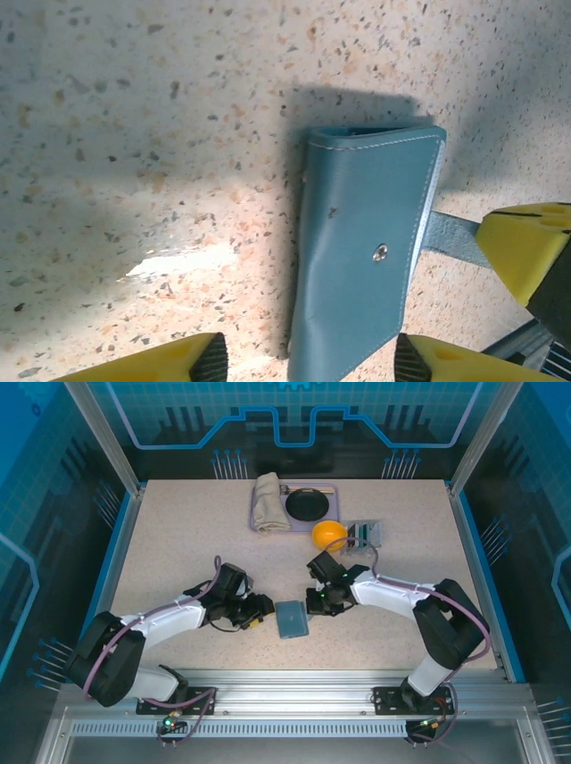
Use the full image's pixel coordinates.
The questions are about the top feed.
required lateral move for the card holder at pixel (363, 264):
right
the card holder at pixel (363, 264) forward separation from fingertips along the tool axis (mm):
58
